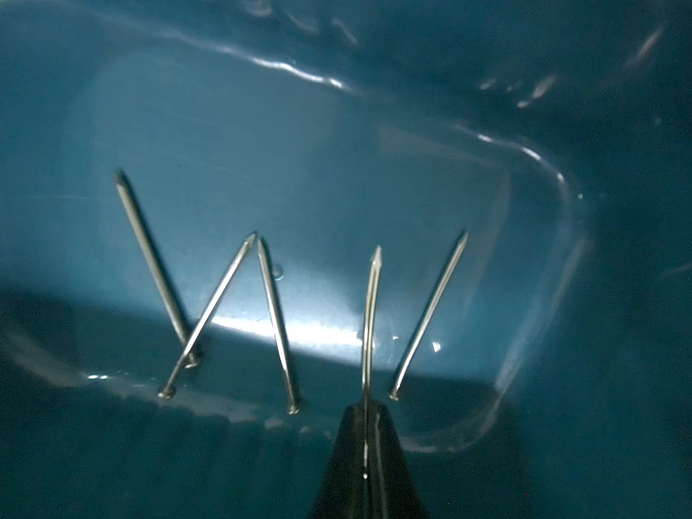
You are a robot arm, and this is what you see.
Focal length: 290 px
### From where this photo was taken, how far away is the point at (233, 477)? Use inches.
4.7in

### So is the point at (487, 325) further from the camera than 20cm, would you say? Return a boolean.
False

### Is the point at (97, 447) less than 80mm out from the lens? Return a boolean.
False

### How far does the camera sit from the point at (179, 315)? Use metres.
0.122m

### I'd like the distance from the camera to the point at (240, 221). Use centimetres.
11.0cm

